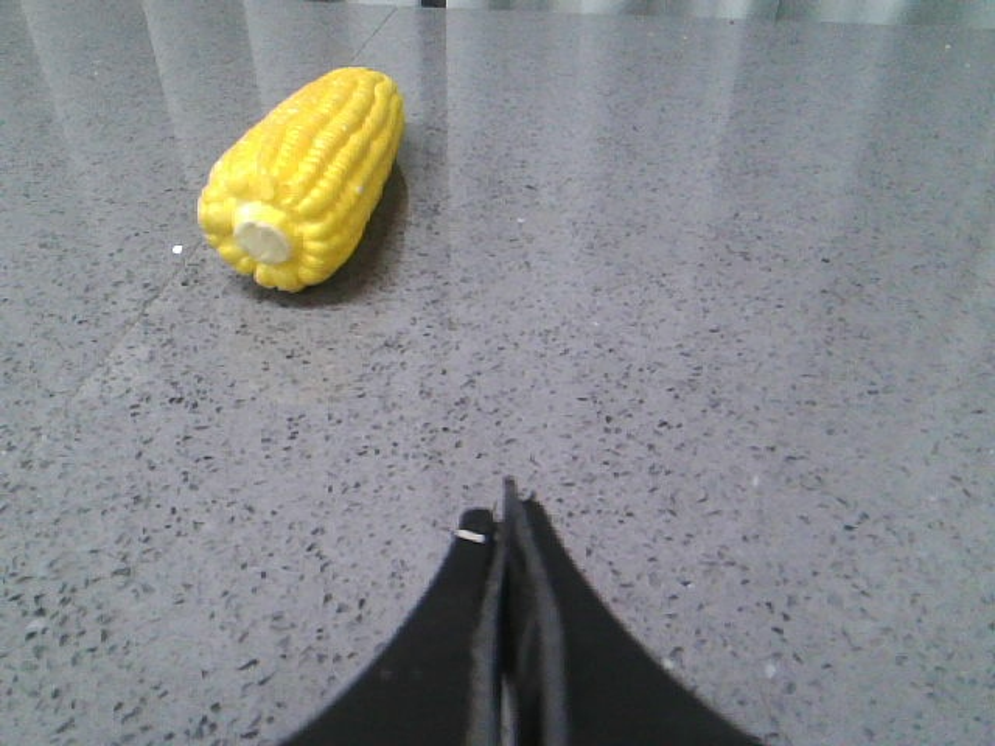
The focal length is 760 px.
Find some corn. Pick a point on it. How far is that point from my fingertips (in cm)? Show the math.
Where the fingertips would meet: pixel (512, 565), depth ≈ 11.7 cm
Corn: pixel (308, 174), depth ≈ 24.1 cm
Ahead = object depth − fingertip depth = 24.1 − 11.7 = 12.4 cm
Right of the fingertips ≈ -6.1 cm
Down from the fingertips ≈ -8.9 cm
Straight-line distance = √(ahead² + right² + down²) = √(12.4² + (-6.1)² + (-8.9)²) = 16.4 cm
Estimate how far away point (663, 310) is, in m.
0.261
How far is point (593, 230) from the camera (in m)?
0.308
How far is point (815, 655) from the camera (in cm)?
15.5
